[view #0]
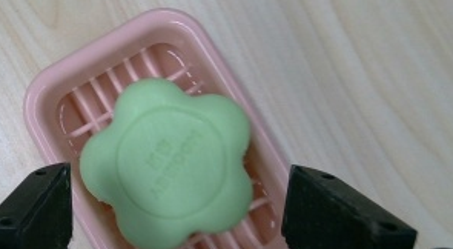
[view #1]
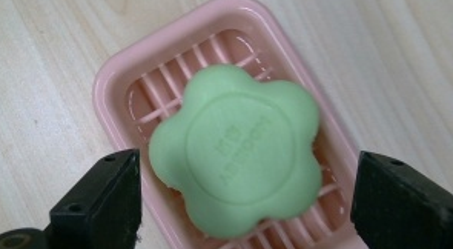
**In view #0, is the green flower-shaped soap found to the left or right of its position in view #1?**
Left.

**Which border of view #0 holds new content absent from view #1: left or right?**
Right.

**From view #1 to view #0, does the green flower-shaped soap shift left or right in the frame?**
Left.

